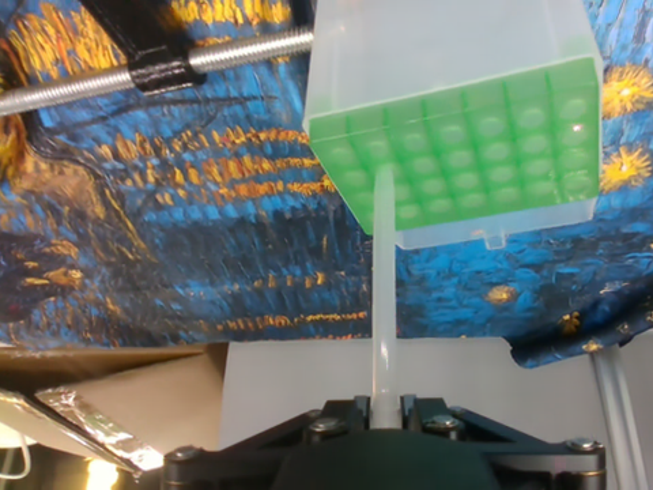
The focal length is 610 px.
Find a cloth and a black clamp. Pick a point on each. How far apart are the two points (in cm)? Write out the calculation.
Cloth: pixel (161, 232), depth ≈ 57.9 cm
Black clamp: pixel (163, 74), depth ≈ 37.6 cm
Difference across the image ≈ 12.3 cm
Depth difference = 57.9 - 37.6 = 20.3 cm
Distance = √(difference across the image² + depth difference²) = √(12.3² + 20.3²) = 23.7 cm
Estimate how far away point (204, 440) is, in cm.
157.6
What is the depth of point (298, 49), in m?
0.37
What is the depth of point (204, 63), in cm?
37.5
